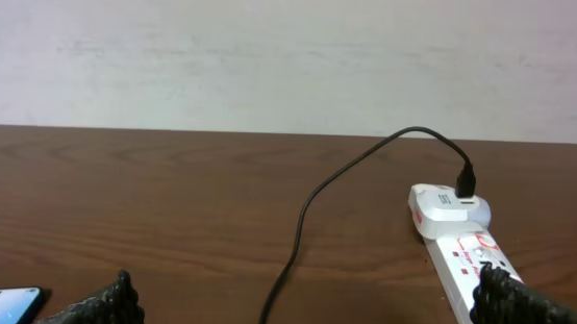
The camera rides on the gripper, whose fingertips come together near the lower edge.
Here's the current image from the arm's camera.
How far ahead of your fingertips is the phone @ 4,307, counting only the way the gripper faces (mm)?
Approx. 141 mm.
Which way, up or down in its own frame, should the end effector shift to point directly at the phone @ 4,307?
For pointing at the phone @ 4,307, the required vertical shift in the gripper's frame is down.
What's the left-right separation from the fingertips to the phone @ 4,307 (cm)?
Roughly 25 cm to the left for the phone @ 4,307.
